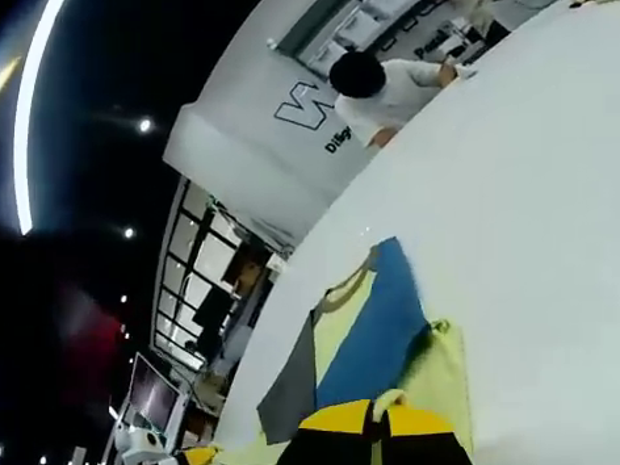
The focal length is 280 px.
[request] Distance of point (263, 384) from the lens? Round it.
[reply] Depth: 54 centimeters.
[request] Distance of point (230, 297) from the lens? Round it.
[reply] Depth: 320 centimeters.
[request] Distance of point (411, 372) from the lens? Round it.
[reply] Depth: 19 centimeters.
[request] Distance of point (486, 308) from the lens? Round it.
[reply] Depth: 16 centimeters.
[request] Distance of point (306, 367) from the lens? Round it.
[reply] Depth: 36 centimeters.
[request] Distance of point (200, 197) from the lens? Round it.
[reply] Depth: 386 centimeters.
